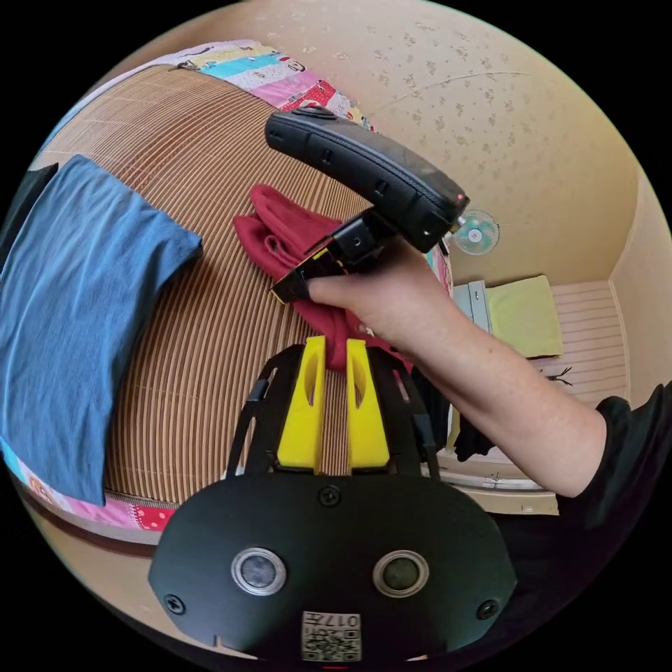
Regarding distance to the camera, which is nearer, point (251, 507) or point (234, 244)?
point (251, 507)

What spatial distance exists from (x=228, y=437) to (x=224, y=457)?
0.026 metres

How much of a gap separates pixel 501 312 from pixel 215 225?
2373 mm

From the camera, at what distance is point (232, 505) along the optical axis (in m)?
0.040

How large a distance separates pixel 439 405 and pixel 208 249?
654mm

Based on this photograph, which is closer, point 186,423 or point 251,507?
point 251,507

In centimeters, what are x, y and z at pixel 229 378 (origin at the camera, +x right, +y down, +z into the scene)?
(-12.4, 4.0, 20.3)

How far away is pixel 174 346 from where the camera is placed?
6.34 inches

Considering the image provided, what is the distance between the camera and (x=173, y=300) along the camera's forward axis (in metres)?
0.161

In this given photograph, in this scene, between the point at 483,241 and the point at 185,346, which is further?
the point at 483,241

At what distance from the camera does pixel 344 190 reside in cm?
39.6

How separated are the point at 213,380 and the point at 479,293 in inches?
90.76

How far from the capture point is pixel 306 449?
0.212 feet

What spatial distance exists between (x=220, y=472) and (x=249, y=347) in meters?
0.157

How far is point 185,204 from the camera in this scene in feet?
0.520

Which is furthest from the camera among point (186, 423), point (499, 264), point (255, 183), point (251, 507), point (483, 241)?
point (499, 264)

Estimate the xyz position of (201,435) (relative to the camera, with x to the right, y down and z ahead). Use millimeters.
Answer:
(-150, 100, 169)

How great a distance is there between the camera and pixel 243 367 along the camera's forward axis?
0.710 feet

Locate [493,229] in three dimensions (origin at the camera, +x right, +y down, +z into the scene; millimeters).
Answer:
(969, -713, 877)

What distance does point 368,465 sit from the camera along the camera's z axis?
0.060 m

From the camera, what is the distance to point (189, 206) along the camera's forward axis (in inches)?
6.41

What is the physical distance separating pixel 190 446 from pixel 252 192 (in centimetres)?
33.1

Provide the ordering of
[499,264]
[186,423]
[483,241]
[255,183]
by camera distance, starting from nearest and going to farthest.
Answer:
[186,423], [255,183], [483,241], [499,264]
